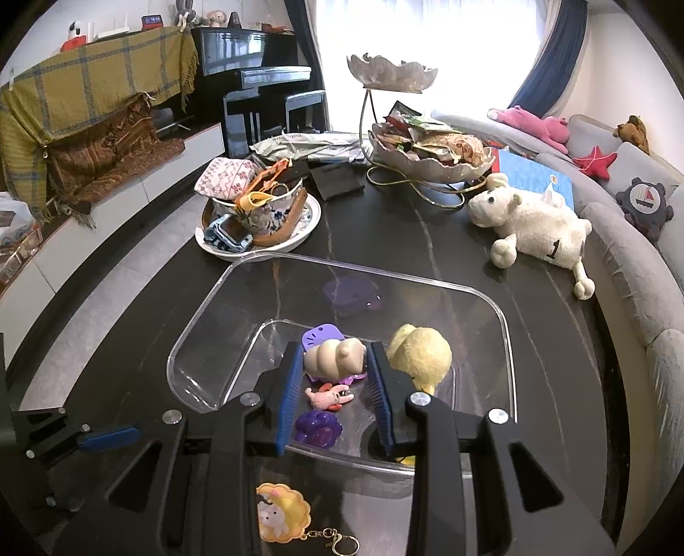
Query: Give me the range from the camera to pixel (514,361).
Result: About 24.6 centimetres.
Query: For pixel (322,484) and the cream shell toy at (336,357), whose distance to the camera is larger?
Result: Pixel (322,484) is more distant.
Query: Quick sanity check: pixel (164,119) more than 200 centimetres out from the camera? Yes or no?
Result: no
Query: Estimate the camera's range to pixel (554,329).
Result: Its depth is about 27.3 centimetres.
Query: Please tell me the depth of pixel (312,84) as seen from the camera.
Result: The depth is 200.6 centimetres.
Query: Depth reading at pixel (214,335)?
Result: Pixel (214,335) sits about 20.0 centimetres away.
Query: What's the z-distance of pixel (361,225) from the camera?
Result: Roughly 42.9 centimetres from the viewpoint.
